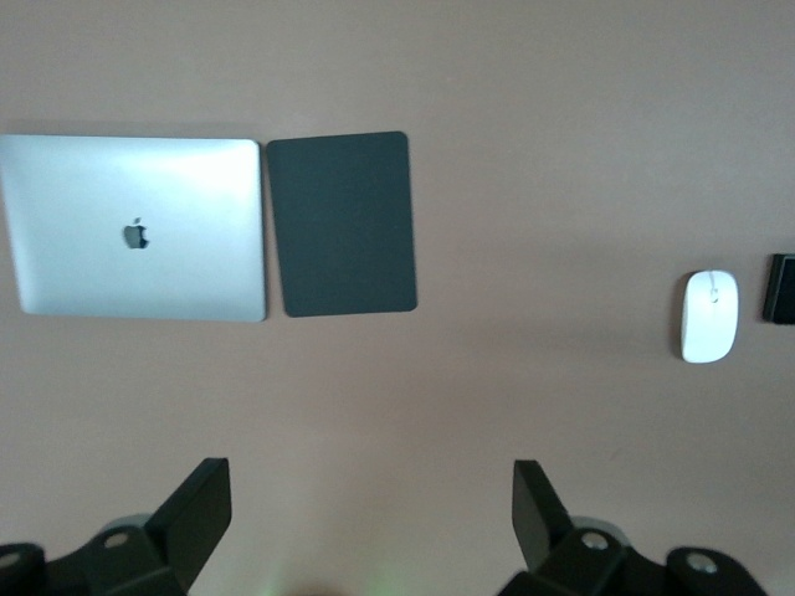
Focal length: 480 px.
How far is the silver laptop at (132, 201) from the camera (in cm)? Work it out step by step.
Physical span ≈ 21.1 cm
Endpoints: (131, 316), (134, 138)
Apparent span = √((134 − 131)² + (316 − 138)²) = 178 px
Depth = focal length × physical span ÷ apparent span = 480 × 21.1 ÷ 178 = 56.9 cm
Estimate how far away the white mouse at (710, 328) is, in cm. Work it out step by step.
Physical span ≈ 11.1 cm
Endpoints: (710, 271), (710, 361)
Apparent span = 361 − 271 = 90 px
Depth = focal length × physical span ÷ apparent span = 480 × 11.1 ÷ 90 = 59.2 cm
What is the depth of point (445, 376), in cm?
60.5
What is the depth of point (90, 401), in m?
0.62
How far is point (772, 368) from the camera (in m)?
0.59
